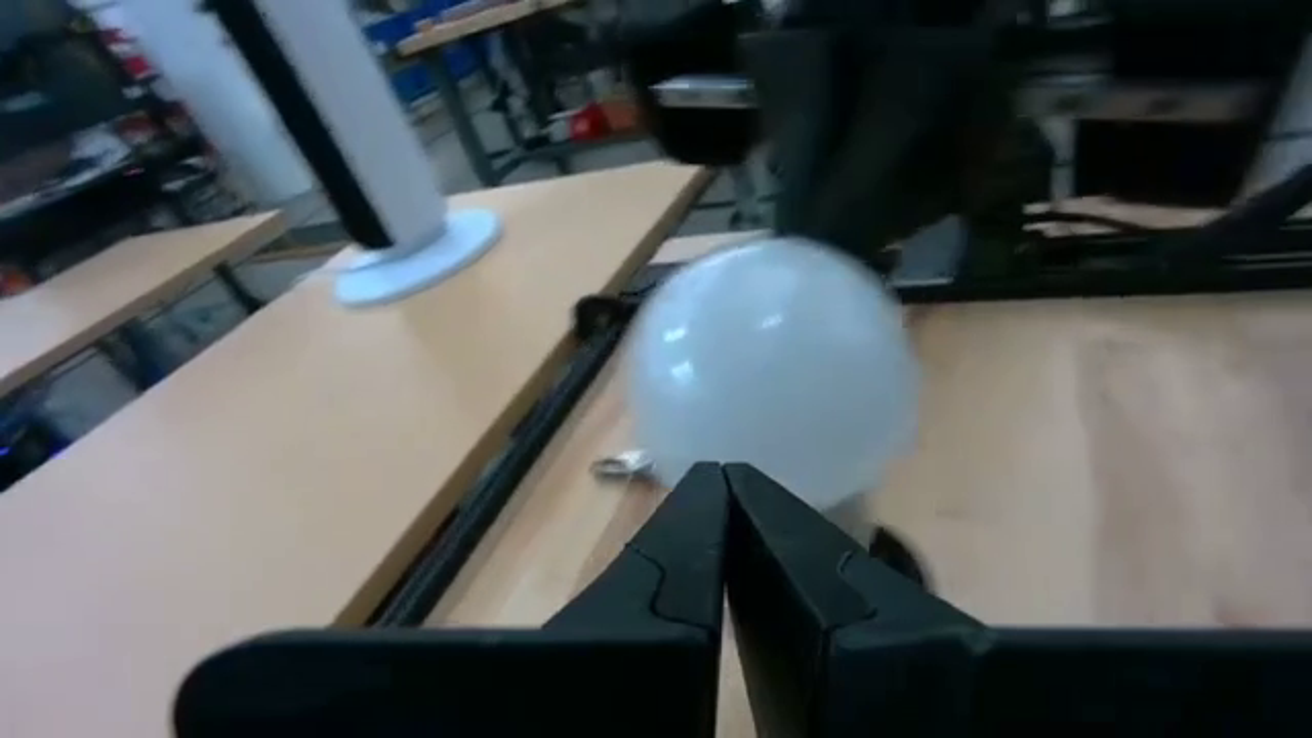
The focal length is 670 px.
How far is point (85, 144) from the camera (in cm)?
219.1
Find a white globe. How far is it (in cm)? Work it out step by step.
Pixel: (771, 361)
Endpoints: (631, 354), (917, 385)
Apparent span = √((917 - 631)² + (385 - 354)²) = 288 px
Physical span ≈ 5.7 cm
Depth = focal length · physical span / apparent span = 670 · 5.7 / 288 = 13.3 cm
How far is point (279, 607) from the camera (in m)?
0.538
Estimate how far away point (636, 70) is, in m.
0.233
